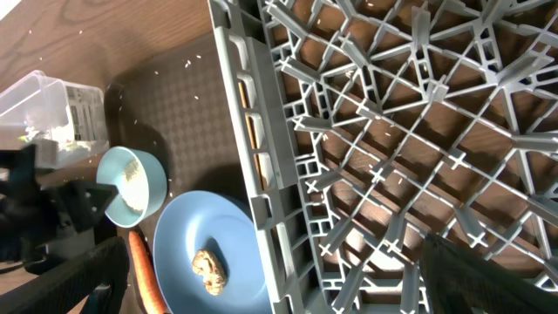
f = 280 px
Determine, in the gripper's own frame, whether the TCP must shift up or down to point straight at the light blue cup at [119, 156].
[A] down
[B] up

[A]

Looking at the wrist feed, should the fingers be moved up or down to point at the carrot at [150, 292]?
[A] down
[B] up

[A]

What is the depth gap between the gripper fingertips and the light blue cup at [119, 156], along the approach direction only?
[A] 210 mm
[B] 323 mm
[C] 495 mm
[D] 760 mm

[B]

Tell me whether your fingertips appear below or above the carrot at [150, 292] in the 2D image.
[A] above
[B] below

[A]

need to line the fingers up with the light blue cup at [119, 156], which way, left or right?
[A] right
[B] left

[B]

